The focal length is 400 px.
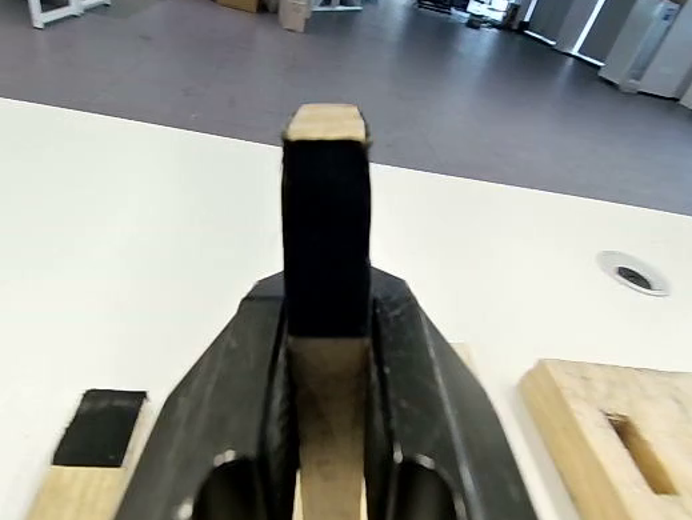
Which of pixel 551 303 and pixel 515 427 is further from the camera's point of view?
pixel 551 303

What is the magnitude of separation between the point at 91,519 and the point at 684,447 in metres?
0.250

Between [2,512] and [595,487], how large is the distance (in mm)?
228

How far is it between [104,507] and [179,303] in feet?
0.354

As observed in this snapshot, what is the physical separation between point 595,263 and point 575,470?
230 mm

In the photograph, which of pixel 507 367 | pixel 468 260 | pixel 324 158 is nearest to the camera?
pixel 324 158

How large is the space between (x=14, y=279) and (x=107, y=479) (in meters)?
0.136

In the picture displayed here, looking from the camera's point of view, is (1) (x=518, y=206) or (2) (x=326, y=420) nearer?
(2) (x=326, y=420)

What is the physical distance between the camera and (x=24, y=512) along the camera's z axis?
14.2 cm

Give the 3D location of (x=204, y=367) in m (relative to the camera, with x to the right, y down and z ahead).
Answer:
(-0.022, 0.017, 0.063)

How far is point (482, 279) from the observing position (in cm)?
30.5

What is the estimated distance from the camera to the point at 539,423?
208 millimetres

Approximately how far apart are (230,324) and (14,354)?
0.178 m

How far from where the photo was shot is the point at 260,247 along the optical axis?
28.1 cm

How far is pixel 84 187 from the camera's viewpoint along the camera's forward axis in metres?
0.294

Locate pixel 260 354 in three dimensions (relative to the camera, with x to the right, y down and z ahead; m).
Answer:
(-0.013, 0.015, 0.063)

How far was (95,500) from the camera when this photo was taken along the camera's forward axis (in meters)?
0.143

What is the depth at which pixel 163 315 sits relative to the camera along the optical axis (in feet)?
0.722

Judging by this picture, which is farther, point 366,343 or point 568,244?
point 568,244

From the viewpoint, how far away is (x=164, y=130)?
381mm

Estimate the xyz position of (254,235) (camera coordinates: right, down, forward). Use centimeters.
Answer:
(-6.7, -1.8, 29.0)

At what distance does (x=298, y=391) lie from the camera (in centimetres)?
6.9

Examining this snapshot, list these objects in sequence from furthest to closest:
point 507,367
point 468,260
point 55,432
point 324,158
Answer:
point 468,260 → point 507,367 → point 55,432 → point 324,158
